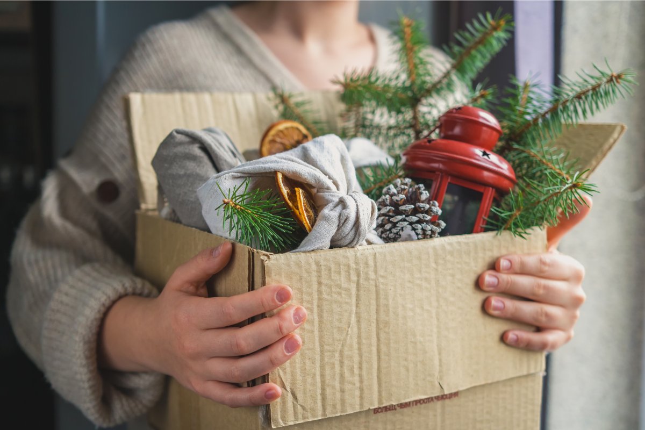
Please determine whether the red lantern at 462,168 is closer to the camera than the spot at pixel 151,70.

yes

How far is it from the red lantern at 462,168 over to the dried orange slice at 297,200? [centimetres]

15.7

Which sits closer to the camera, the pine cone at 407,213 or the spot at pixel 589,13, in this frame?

pine cone at 407,213

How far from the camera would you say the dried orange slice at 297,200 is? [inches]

23.6

